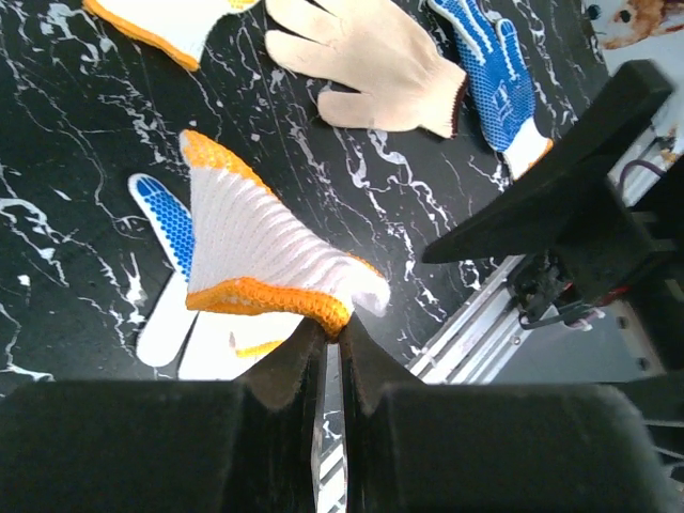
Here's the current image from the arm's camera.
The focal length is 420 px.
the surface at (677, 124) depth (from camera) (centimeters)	61.0
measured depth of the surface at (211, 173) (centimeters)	16.1
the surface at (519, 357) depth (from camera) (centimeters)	49.5
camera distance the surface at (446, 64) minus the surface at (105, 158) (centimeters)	12.9
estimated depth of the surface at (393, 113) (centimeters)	39.4
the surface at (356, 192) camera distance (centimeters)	38.3
